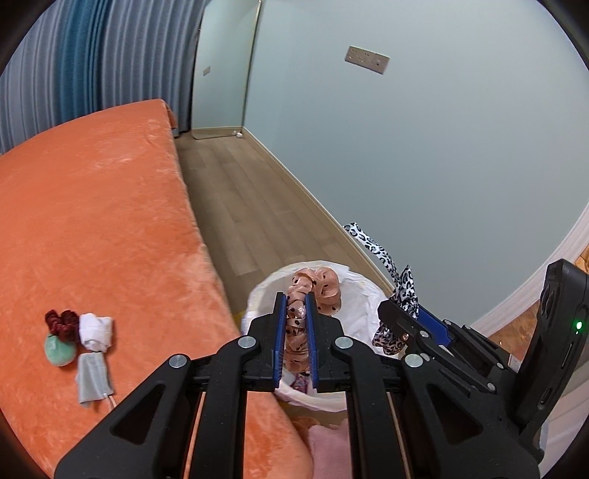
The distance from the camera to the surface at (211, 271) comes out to 40.3 cm.
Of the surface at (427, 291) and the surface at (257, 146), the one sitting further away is the surface at (257, 146).
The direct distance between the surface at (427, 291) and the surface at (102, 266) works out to 111.6 cm.
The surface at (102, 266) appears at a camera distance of 30.9 cm.
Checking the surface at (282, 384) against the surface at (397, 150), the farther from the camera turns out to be the surface at (397, 150).
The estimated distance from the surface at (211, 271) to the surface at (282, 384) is 24.5 cm.
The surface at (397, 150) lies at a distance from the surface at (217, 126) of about 166.5 cm.
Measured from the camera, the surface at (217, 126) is 182.4 cm away.
